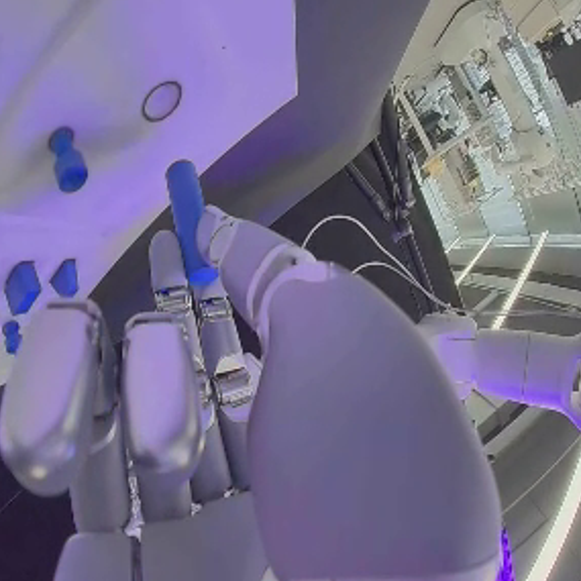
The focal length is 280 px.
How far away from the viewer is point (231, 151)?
0.746 feet

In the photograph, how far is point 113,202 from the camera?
156 mm

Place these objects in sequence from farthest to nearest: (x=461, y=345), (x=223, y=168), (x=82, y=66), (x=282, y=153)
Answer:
(x=461, y=345)
(x=282, y=153)
(x=223, y=168)
(x=82, y=66)

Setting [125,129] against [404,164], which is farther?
[404,164]

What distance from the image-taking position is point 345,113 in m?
0.329

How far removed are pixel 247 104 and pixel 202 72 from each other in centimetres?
6.2

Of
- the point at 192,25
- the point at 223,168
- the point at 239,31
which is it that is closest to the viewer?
the point at 192,25

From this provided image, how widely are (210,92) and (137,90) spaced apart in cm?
5.0

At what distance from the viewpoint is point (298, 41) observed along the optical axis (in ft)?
0.512

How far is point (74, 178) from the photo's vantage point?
0.282ft

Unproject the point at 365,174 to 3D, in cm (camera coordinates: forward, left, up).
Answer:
(66.4, -18.9, 23.7)

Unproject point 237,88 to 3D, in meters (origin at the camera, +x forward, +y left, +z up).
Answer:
(0.157, 0.033, 0.103)

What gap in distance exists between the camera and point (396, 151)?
1.933ft

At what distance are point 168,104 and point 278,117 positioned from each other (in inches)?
5.02

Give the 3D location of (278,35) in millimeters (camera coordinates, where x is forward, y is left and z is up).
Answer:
(140, 6, 122)

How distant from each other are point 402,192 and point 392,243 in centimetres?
10.4

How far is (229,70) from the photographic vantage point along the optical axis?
0.138m

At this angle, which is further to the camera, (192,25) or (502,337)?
(502,337)

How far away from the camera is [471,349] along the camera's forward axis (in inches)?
14.91

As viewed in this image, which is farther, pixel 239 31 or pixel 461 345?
pixel 461 345

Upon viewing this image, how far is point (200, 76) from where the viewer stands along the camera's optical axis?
12.7 cm

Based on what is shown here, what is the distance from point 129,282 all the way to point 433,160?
3.497 m

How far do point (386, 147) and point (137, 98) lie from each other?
64.7 centimetres
